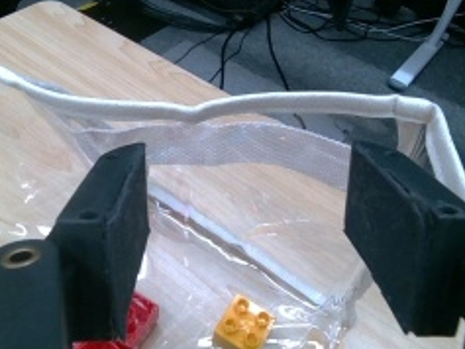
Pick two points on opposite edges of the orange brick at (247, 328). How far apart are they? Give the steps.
True span: about 3.1 cm
Endpoints: (223, 313), (265, 340)
Span in the image = sqrt((265 - 223)^2 + (340 - 313)^2) = 50 px
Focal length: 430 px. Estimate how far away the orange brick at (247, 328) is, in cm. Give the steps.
Distance from the camera = focal length * true span / span in the image = 430 * 3.1 / 50 = 26.7 cm
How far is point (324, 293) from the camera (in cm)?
32.2
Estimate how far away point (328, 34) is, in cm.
178.7
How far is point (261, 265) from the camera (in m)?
0.331
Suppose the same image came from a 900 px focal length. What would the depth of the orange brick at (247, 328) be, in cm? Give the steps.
Distance from the camera = focal length * true span / span in the image = 900 * 3.1 / 50 = 55.8 cm
